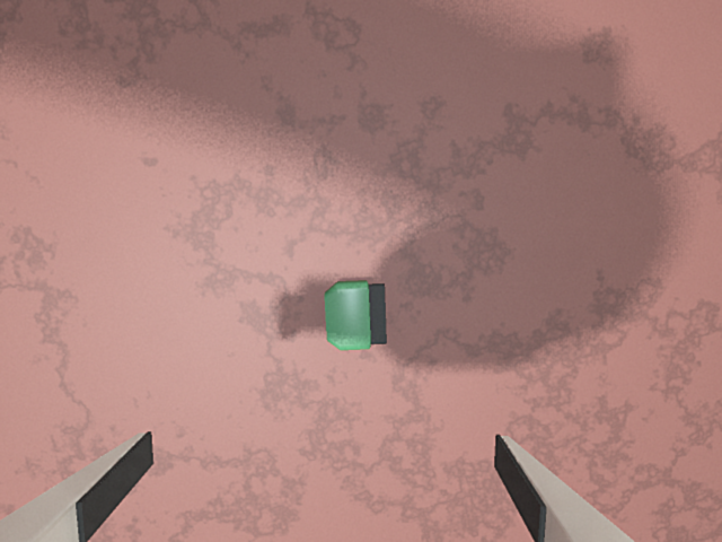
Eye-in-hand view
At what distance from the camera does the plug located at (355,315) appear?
181 millimetres.
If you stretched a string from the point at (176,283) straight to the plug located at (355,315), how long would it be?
86 millimetres.
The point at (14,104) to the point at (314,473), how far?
221 millimetres.
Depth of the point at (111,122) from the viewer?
178 millimetres.
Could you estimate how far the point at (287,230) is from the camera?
186 millimetres.
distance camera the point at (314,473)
202 millimetres.
